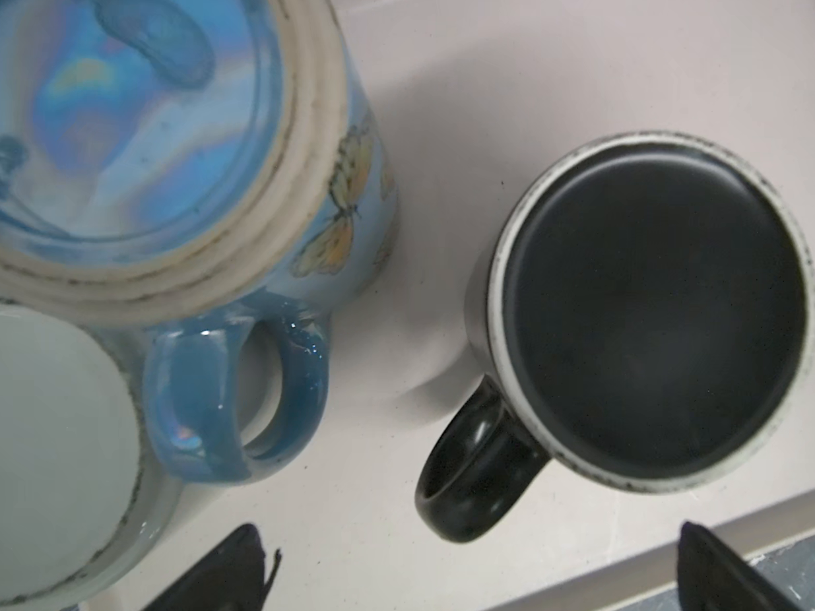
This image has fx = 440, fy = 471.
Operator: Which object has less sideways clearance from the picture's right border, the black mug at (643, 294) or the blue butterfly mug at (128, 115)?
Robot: the black mug
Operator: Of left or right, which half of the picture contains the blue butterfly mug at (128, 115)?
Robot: left
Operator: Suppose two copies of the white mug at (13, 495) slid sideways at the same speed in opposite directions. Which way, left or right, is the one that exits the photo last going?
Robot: right
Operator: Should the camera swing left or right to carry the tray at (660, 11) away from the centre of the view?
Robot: left
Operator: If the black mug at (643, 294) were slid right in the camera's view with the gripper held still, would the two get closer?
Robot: no
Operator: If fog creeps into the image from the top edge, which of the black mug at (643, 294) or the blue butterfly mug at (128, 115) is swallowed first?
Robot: the blue butterfly mug
